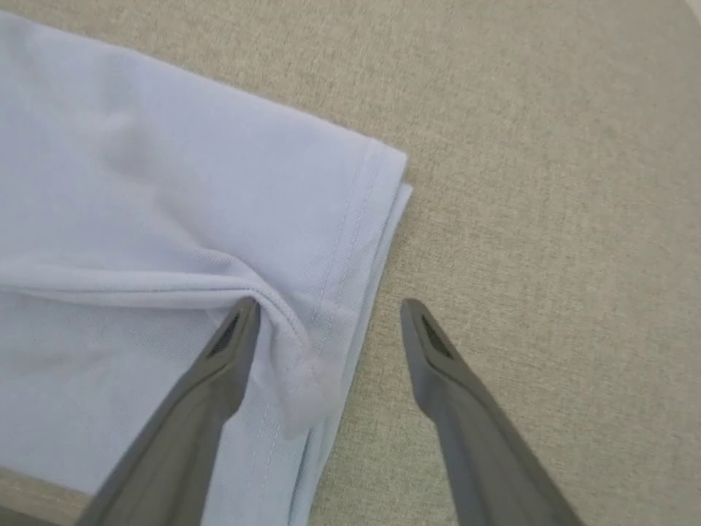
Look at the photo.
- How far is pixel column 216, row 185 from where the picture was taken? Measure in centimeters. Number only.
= 14.3
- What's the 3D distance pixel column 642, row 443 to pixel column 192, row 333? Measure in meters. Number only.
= 0.213
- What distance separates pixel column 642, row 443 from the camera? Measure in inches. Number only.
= 6.9
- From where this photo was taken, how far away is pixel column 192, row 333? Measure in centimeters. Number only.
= 13.6
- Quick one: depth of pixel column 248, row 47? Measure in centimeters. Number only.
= 16.7
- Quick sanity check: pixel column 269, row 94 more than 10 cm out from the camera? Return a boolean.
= true
